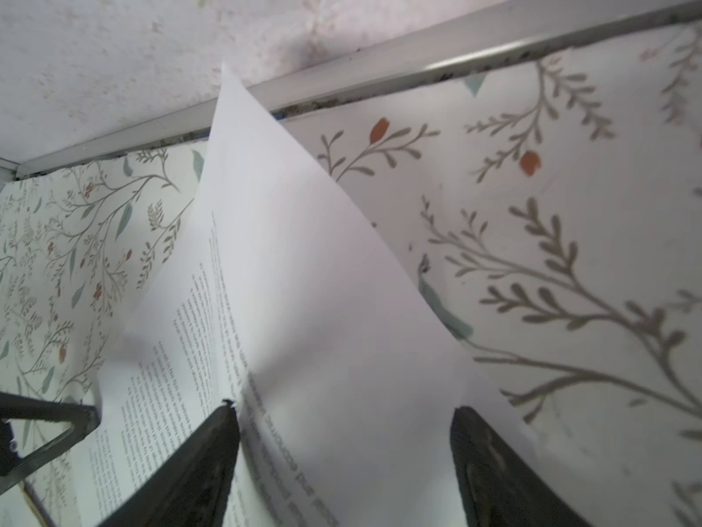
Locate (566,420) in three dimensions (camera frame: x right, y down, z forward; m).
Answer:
(0.063, 0.043, 0.088)

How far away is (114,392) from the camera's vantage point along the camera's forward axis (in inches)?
8.33

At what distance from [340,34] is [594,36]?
119mm

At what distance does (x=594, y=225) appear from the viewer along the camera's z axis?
3.57 inches

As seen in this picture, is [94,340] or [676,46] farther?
[94,340]

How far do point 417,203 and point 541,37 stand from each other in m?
0.071

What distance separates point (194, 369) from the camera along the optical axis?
171mm

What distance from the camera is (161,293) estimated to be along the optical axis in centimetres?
19.9

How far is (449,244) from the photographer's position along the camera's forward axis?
111 mm

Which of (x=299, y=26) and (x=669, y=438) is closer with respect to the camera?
(x=669, y=438)

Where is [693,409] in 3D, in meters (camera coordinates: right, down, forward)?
(0.086, 0.034, 0.077)

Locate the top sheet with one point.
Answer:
[291, 273]

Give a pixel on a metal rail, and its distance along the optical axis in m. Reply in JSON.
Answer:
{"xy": [382, 78], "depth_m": 0.140}

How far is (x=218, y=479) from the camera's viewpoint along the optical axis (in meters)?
0.083

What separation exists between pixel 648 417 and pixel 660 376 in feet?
0.035

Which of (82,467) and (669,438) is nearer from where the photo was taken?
(669,438)

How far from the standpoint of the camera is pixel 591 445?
0.278 feet

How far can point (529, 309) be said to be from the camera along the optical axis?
96 millimetres
